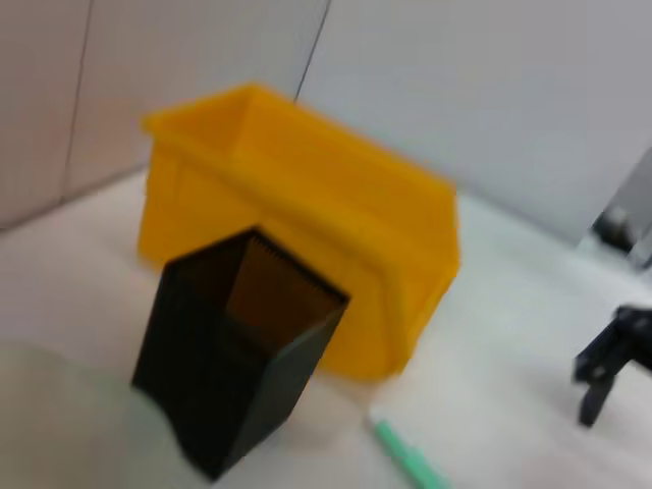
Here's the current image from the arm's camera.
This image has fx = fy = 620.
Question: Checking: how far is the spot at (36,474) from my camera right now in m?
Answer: 0.295 m.

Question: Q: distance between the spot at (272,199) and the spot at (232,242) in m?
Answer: 0.049 m.

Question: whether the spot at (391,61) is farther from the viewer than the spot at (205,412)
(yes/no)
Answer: Yes.

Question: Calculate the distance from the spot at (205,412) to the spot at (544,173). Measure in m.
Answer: 0.561 m.

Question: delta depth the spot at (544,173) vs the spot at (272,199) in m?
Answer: 0.367 m.

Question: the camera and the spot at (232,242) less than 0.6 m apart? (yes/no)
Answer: Yes.

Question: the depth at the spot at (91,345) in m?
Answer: 0.381 m.

